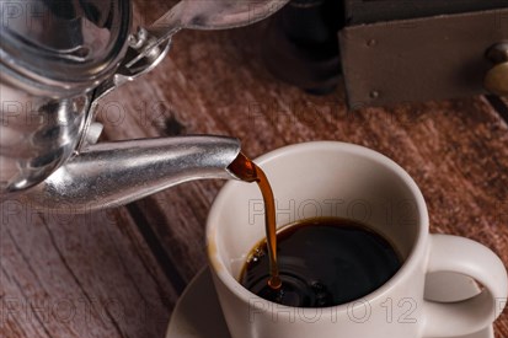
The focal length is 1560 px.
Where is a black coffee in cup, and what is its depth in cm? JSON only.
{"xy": [322, 263], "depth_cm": 53.8}
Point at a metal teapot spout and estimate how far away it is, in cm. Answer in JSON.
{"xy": [130, 172], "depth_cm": 46.7}
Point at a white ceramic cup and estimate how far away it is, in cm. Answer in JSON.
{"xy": [359, 328], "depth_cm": 48.7}
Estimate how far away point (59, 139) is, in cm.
44.5
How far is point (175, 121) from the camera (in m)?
0.636
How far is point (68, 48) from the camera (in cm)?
42.6
